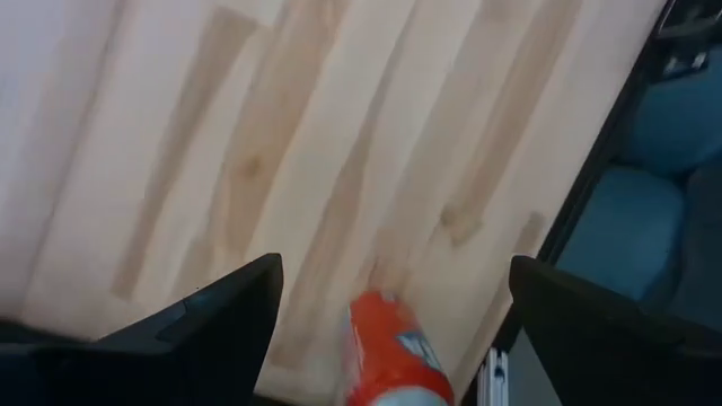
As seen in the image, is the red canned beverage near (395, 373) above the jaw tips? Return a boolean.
false
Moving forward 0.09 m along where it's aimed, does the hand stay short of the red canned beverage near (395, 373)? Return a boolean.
false
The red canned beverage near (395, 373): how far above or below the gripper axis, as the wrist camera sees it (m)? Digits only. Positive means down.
0.100
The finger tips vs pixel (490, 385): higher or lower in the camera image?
higher
